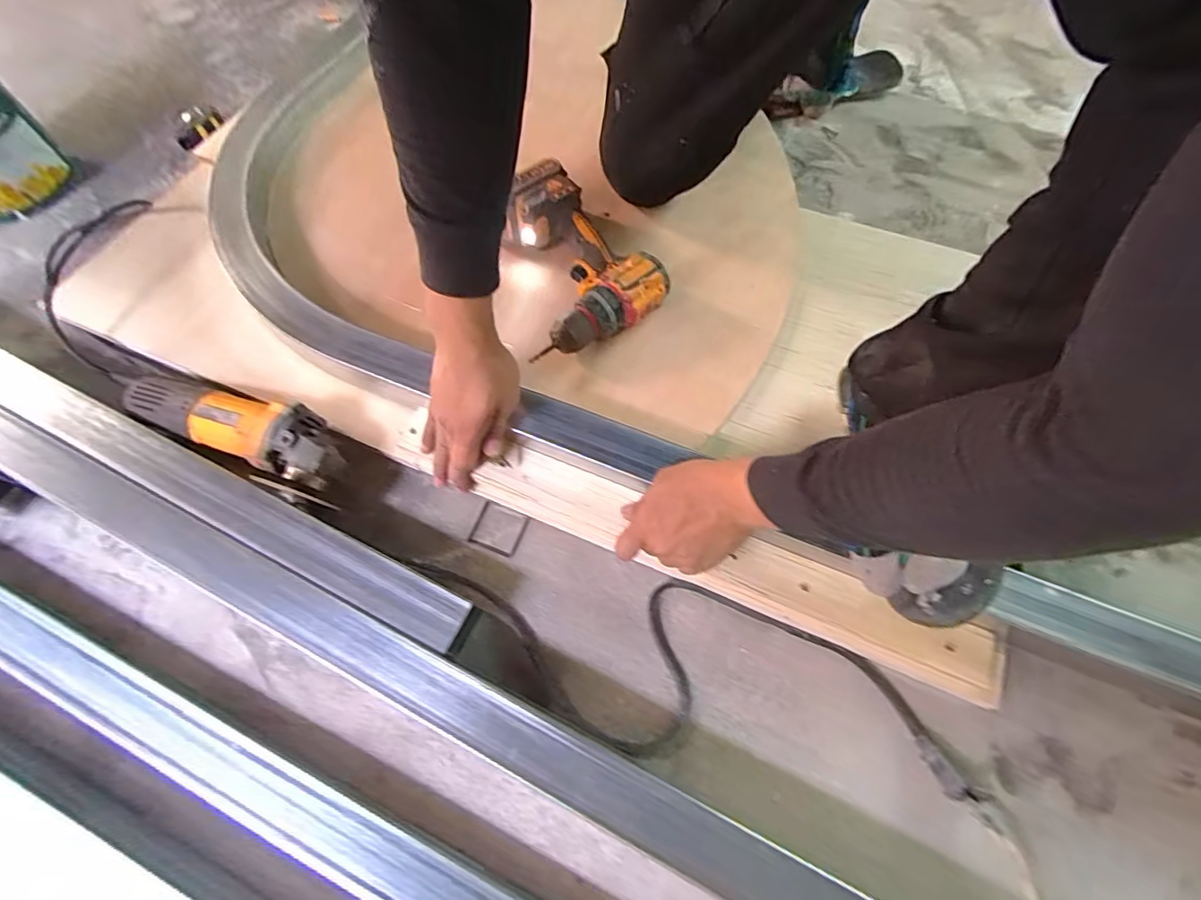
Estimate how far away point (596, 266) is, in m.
0.587
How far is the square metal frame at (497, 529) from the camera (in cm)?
55.3
